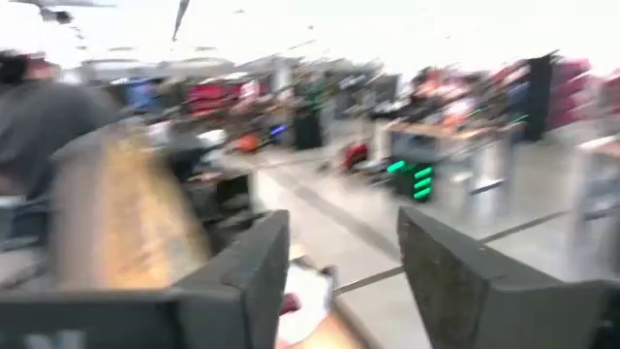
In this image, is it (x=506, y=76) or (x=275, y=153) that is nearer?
(x=506, y=76)

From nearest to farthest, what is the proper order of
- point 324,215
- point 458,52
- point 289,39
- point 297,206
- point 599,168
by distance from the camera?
1. point 599,168
2. point 324,215
3. point 297,206
4. point 458,52
5. point 289,39

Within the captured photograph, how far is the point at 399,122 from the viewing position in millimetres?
4209

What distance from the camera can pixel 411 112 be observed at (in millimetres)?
3952

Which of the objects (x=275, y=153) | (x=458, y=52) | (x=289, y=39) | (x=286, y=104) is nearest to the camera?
(x=458, y=52)

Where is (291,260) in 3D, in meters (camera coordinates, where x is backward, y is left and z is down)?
(-0.955, 0.054, 0.261)

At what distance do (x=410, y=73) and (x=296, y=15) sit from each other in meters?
2.135

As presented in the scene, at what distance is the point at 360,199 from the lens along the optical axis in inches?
159.05

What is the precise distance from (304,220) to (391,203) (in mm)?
1122

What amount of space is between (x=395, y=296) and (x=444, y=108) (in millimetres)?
2463

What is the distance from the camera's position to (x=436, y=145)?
3934 mm

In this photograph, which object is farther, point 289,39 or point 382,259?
point 289,39

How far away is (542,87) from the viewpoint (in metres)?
4.414

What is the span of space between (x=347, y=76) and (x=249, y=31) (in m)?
1.794

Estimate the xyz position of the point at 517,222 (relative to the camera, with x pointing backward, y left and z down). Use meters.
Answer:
(-3.123, -2.087, 0.485)

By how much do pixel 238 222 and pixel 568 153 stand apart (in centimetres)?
643.5

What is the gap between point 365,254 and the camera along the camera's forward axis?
270.0 centimetres

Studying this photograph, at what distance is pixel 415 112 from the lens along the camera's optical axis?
3.946 meters

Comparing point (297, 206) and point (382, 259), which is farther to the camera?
point (297, 206)

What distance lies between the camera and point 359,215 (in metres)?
3.519

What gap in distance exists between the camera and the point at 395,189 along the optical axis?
13.018 ft

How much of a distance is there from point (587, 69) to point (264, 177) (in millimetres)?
4861

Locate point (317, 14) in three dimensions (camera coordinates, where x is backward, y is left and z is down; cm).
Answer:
(-508.6, -13.6, -258.7)
